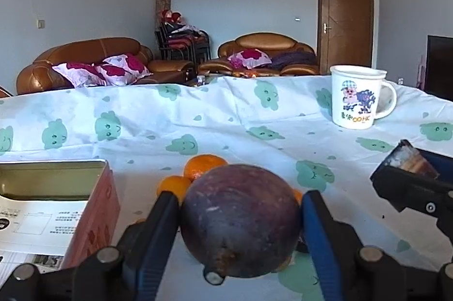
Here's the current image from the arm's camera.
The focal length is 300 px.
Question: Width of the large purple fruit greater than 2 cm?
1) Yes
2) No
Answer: 1) Yes

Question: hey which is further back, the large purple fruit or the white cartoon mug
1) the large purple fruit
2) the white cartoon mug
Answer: 2) the white cartoon mug

